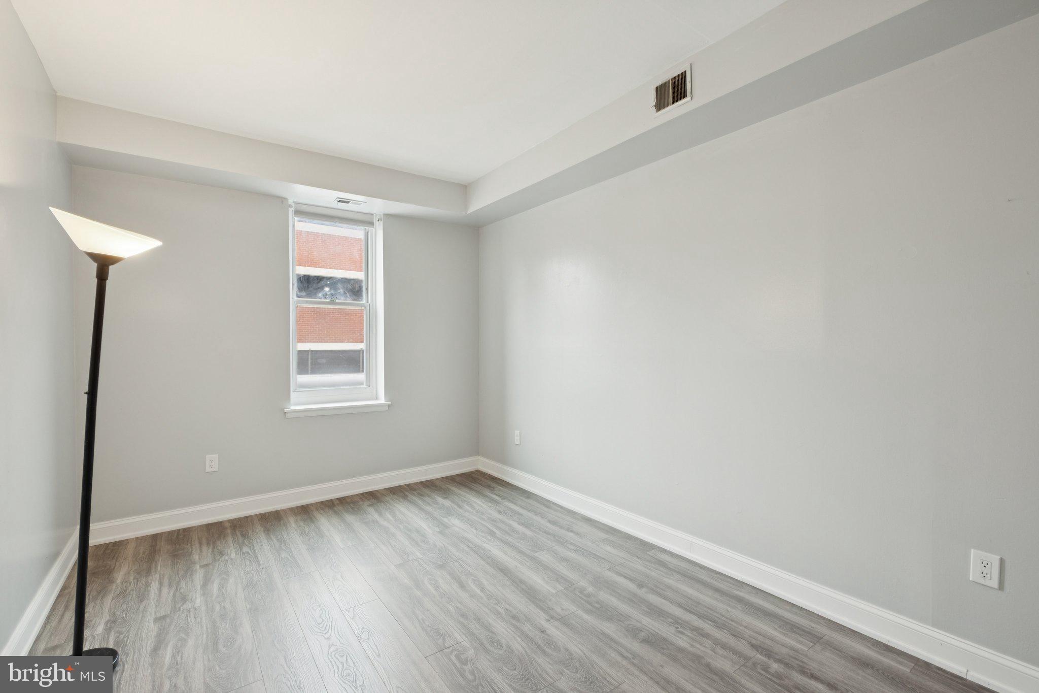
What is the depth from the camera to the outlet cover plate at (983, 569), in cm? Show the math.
Edges: (971, 549), (1000, 589)
Real size parallel to the image plane ~ 19.0 cm
Size in pixels = sqrt((1000 - 971)**2 + (589 - 549)**2) = 49 px
Focal length ~ 430 px
Distance = focal length * real size / size in pixels = 430 * 19.0 / 49 = 166.7 cm
